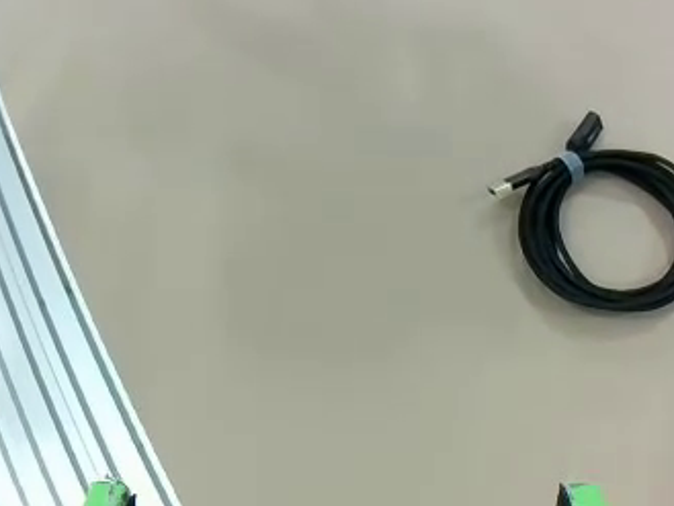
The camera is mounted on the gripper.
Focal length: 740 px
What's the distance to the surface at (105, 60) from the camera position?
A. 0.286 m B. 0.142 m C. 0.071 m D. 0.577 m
D.

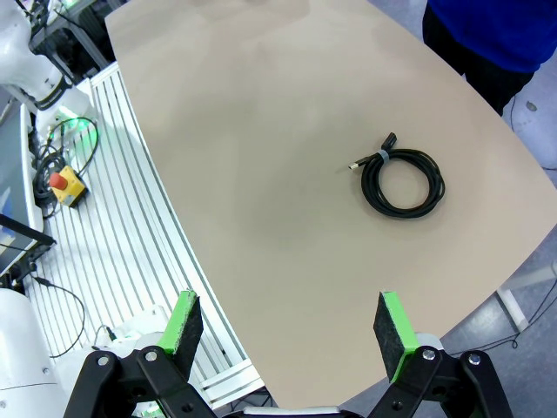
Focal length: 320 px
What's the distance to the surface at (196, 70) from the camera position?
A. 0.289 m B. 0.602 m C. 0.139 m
B.

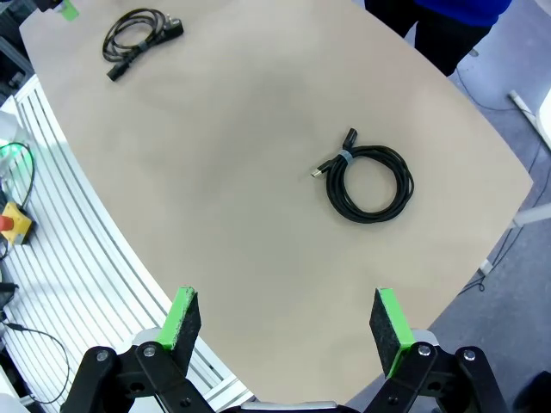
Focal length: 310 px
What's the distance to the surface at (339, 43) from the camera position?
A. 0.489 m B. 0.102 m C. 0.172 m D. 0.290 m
A.

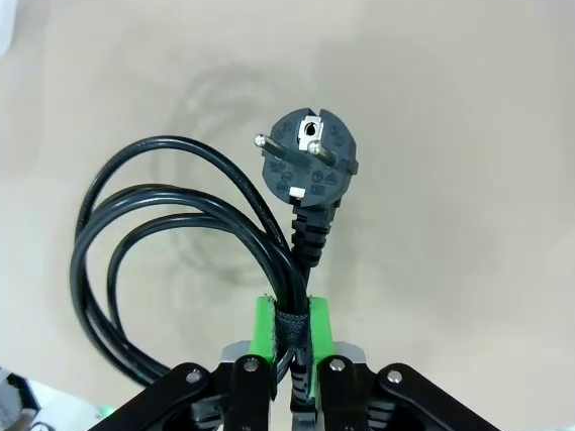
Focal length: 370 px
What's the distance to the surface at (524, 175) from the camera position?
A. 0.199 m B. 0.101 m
A.

